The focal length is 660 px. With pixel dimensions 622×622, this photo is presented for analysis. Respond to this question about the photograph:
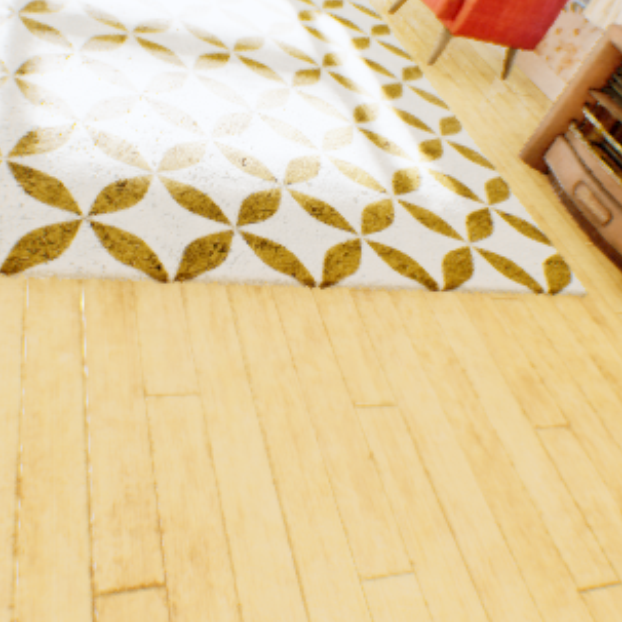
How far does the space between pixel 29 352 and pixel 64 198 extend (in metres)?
0.65

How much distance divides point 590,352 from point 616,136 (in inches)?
52.7

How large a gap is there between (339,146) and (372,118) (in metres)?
0.47

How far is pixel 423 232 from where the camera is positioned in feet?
9.83

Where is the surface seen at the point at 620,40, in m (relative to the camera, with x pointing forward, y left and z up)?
(3.26, -1.58, 1.39)

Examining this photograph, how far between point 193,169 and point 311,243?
584 millimetres

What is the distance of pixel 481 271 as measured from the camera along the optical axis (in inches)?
117

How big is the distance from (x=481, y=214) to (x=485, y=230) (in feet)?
0.43

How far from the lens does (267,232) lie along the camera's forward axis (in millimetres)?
2612

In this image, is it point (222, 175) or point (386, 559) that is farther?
point (222, 175)

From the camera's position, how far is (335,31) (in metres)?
4.18

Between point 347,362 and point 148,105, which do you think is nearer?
point 347,362

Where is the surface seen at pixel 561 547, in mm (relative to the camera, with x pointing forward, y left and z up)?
(2243, -748, -678)

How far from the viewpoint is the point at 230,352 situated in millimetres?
2211

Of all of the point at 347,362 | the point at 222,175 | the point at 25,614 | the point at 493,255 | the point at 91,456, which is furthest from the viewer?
the point at 493,255

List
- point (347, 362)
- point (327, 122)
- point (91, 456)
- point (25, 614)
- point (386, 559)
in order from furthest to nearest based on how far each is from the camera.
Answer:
point (327, 122) → point (347, 362) → point (386, 559) → point (91, 456) → point (25, 614)

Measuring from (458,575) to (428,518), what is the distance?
0.52 feet

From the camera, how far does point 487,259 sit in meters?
3.04

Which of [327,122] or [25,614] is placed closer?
[25,614]

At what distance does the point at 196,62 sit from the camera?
128 inches

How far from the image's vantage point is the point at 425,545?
2061 millimetres

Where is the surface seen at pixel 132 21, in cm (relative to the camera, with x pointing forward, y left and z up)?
(330, 98, 158)

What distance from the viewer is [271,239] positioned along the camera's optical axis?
8.50 feet
